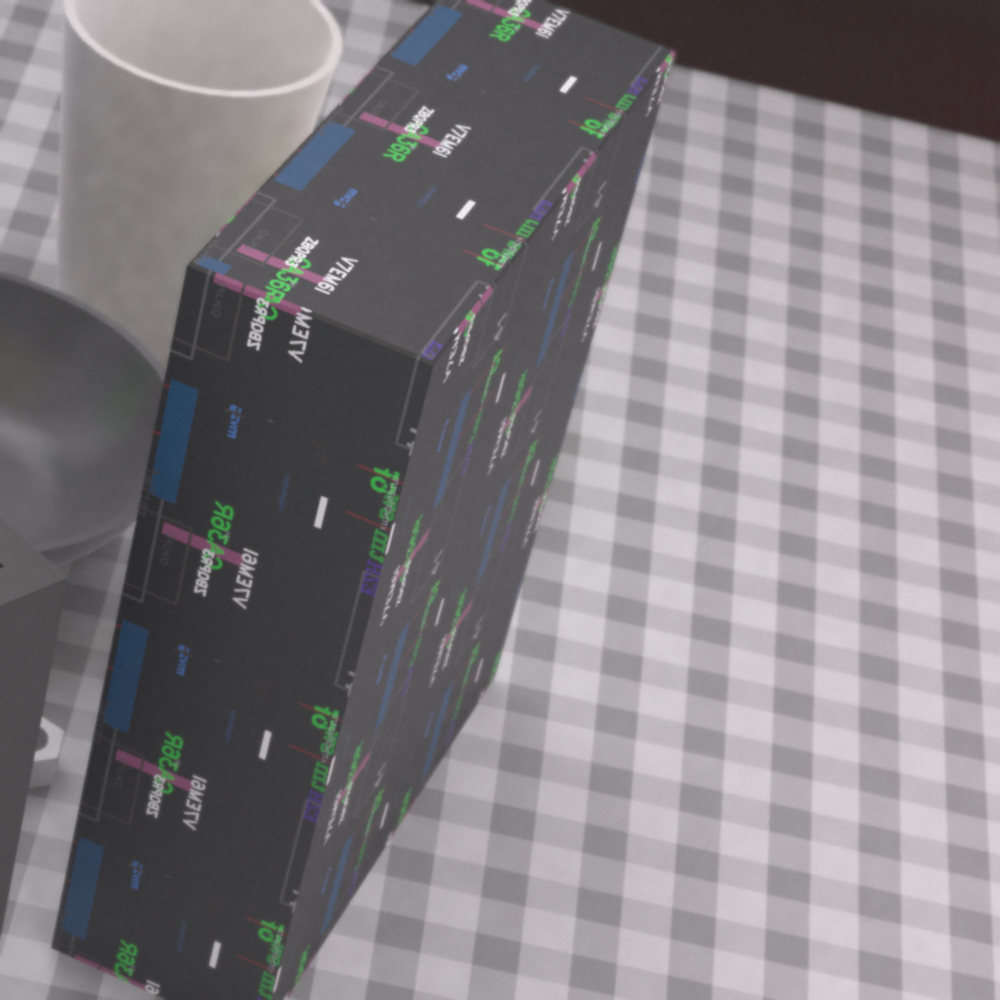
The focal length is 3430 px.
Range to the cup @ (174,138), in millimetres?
Roughly 1040 mm.

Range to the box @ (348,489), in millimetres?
Roughly 777 mm.

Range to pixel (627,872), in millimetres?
Roughly 961 mm.

